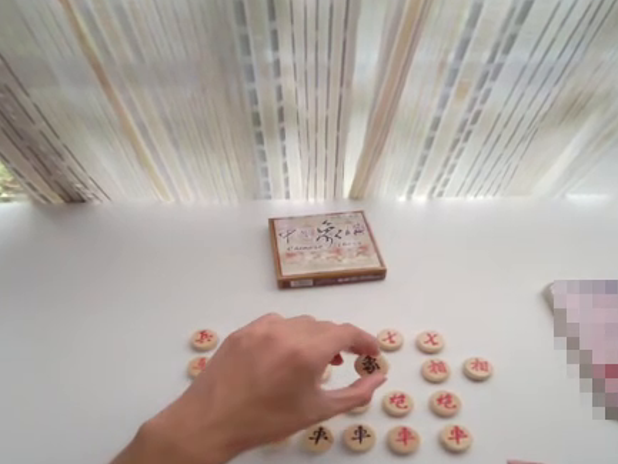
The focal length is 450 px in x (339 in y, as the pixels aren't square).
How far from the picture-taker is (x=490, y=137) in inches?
19.48

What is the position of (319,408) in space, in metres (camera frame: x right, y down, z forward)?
(0.006, 0.144, 0.264)

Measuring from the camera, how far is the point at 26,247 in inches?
21.46

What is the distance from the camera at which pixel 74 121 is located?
1.613ft

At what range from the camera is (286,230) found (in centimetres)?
51.0

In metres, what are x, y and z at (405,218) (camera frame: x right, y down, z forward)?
(0.131, -0.023, 0.607)

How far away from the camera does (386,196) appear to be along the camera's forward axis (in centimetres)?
58.7

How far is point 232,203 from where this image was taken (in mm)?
598

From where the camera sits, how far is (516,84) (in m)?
0.429

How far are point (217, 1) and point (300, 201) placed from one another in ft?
0.995

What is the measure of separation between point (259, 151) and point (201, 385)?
1.179 ft

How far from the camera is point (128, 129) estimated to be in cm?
47.2

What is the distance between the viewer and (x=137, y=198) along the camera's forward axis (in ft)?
1.928

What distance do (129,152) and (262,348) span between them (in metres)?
0.381

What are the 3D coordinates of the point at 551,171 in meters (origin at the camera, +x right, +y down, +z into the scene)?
(0.304, -0.099, 0.566)
